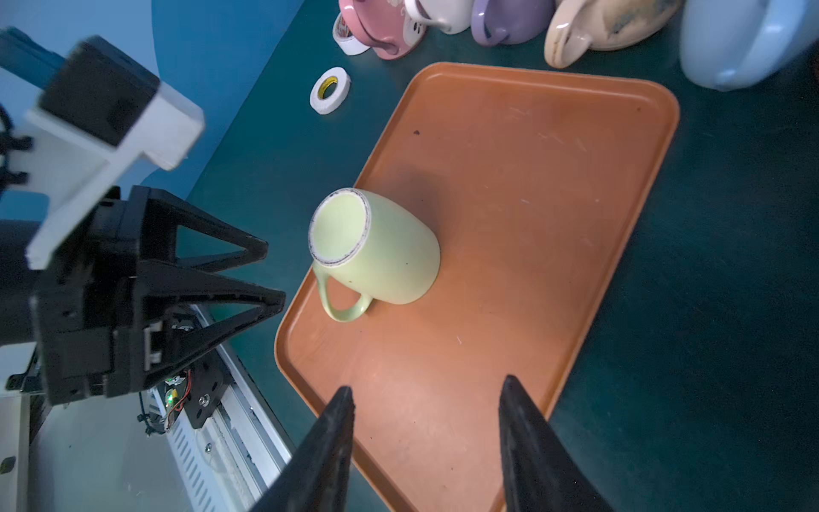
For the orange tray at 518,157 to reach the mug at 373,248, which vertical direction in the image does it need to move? Down
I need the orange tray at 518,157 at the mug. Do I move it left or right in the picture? Left
